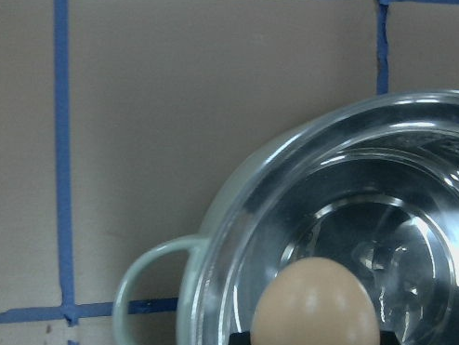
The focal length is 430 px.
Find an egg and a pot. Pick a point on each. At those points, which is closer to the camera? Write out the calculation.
Egg: pixel (314, 325), depth ~ 13.4 cm
Pot: pixel (438, 192), depth ~ 30.2 cm
Comparison: 13.4 < 30.2
Answer: egg
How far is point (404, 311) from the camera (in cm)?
31.7
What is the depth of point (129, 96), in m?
0.32
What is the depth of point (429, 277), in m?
0.32
